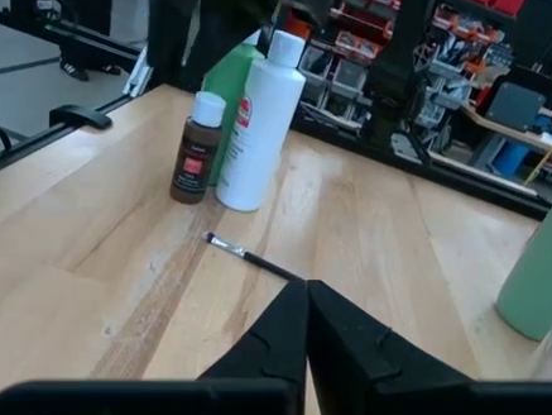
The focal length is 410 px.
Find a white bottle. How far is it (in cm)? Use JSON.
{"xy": [274, 86], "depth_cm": 34.8}
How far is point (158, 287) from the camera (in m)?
0.284
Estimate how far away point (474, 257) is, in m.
0.480
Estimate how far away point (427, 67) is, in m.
0.613
